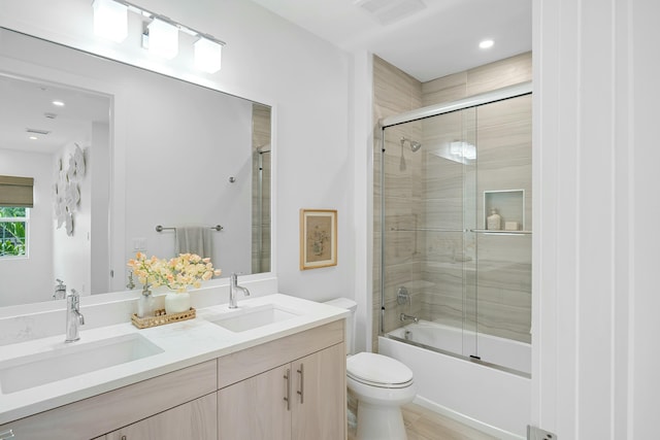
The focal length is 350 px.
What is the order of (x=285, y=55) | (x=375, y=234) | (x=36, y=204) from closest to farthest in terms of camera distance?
(x=36, y=204) → (x=285, y=55) → (x=375, y=234)

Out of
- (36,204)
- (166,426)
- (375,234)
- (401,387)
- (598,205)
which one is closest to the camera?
(598,205)

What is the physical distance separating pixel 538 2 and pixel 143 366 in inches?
52.3

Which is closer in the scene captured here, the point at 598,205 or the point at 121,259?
the point at 598,205

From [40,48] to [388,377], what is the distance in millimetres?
2167

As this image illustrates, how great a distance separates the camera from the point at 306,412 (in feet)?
5.13

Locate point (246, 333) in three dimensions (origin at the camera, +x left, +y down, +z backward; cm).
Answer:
(33, 46, -142)

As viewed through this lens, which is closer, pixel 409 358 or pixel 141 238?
pixel 141 238

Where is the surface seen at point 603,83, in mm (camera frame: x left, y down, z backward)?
(-369, -184, -476)

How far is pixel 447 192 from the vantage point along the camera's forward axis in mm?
2695

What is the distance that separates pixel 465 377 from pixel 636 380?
2.03 m

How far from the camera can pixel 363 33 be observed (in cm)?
241

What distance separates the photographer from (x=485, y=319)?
2582 millimetres

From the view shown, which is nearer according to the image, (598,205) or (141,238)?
(598,205)

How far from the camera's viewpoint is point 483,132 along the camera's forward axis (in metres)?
2.52

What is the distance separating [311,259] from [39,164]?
1503 millimetres

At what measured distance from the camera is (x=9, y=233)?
1.36m

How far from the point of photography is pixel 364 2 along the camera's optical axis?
2045mm

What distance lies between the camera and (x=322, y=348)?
5.41ft

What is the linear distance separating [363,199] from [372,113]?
0.65 meters

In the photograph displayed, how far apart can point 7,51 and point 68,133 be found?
0.33 meters

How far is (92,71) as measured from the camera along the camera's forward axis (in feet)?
4.88

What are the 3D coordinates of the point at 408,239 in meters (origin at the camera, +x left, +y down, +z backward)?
(-0.64, 0.16, -2.85)
